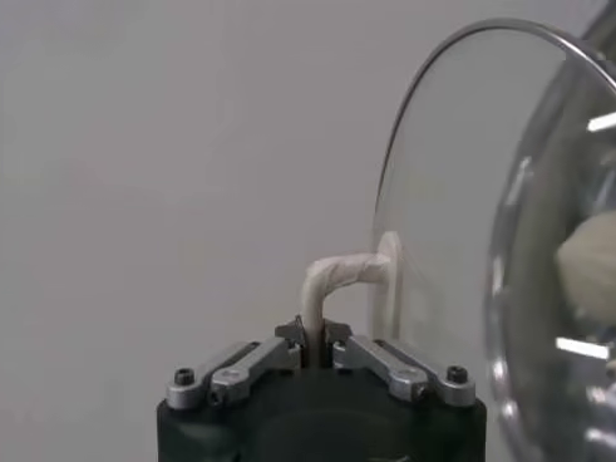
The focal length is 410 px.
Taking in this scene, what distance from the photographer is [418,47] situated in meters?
0.531

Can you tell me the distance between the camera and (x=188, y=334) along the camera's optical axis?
0.531m

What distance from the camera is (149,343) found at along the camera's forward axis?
0.529 m

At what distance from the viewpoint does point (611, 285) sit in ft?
0.860

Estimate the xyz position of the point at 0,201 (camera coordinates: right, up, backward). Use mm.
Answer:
(-412, 39, -527)

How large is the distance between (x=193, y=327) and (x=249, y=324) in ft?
0.238

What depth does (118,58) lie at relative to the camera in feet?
1.749

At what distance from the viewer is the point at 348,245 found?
53.8 cm

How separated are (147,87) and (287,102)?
0.614 ft

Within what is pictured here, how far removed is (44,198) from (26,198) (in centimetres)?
2.4

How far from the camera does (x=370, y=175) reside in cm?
53.6

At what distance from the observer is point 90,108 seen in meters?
0.532

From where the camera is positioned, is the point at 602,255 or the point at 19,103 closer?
the point at 602,255

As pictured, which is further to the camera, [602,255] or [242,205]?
[242,205]

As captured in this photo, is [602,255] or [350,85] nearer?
[602,255]

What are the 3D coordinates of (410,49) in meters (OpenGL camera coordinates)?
(0.130, 0.231, -0.532)

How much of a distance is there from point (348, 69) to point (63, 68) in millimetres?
378

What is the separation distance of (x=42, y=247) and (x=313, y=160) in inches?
14.84

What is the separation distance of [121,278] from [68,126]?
0.214 meters

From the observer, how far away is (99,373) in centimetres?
52.4

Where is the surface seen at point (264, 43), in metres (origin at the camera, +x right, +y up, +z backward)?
(-0.058, 0.245, -0.538)
